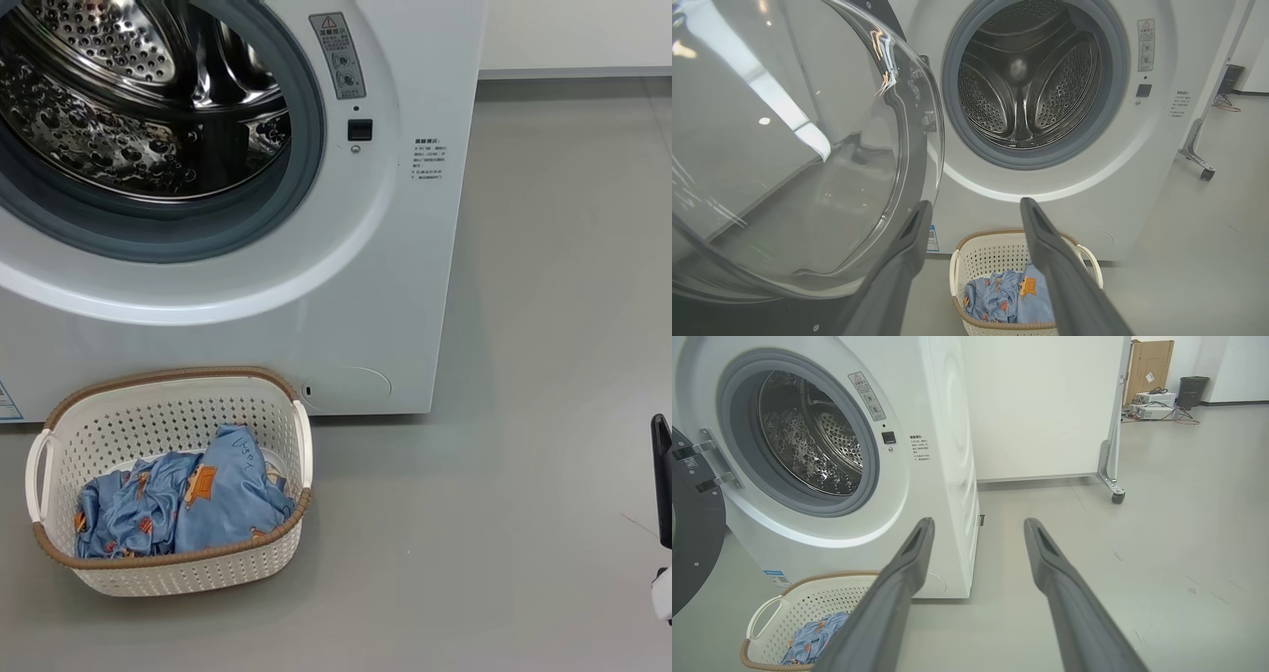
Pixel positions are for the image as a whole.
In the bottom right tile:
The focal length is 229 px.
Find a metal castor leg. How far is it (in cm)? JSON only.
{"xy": [1110, 480], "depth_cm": 102.6}
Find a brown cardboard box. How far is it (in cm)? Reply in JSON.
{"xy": [1153, 359], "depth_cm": 235.0}
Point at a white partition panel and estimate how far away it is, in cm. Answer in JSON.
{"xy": [1040, 405], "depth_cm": 95.1}
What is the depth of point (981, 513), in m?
1.032
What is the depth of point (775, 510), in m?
0.538
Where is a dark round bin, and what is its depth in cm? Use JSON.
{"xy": [1191, 390], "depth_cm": 224.3}
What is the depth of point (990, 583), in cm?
68.7
